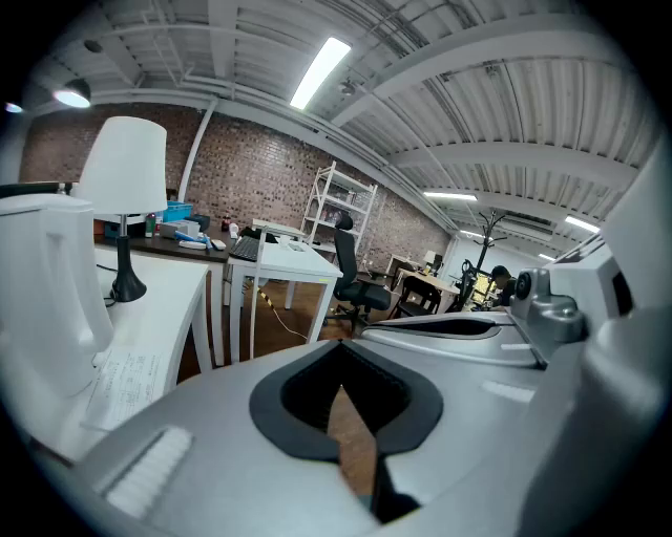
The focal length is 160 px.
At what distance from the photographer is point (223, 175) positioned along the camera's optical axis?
196.8 centimetres

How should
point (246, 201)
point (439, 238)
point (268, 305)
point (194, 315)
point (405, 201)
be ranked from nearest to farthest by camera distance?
point (194, 315) < point (268, 305) < point (246, 201) < point (405, 201) < point (439, 238)

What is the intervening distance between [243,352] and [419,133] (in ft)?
12.02

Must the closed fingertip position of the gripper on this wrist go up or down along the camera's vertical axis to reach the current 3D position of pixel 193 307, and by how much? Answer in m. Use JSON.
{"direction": "down", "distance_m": 0.055}

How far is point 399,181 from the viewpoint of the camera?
11.401ft

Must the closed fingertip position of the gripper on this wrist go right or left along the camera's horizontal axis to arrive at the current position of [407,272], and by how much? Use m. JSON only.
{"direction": "right", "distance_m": 0.972}

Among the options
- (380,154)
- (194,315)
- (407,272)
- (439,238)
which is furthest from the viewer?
(439,238)

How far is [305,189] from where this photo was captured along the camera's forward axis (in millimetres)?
2780

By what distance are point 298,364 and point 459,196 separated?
150.59 inches

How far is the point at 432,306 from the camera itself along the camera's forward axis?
5.738 feet

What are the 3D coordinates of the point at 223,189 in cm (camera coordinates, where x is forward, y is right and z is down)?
(204.4, -179.7, -121.7)

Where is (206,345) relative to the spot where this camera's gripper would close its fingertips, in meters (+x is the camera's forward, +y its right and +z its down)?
(0.427, -0.583, 0.298)

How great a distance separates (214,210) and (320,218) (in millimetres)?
1753

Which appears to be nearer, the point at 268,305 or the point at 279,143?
the point at 268,305

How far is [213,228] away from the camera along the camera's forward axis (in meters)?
1.04

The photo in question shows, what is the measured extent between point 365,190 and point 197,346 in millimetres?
3054

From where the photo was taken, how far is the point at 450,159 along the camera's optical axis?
6.382 feet

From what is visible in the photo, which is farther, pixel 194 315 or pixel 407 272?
pixel 407 272

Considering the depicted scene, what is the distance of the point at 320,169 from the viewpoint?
9.037 ft

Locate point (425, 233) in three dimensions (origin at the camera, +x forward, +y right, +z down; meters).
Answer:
(5.195, 3.187, -1.177)

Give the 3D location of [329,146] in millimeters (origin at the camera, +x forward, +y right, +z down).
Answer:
(2628, -150, -2317)

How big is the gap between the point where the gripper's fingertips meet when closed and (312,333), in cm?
93.9

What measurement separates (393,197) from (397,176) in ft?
2.15

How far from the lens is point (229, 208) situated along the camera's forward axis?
219.4 centimetres

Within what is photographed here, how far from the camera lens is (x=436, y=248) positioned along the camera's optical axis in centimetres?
542.7

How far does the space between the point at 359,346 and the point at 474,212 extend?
561.7cm

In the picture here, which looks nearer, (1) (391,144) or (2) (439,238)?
(1) (391,144)
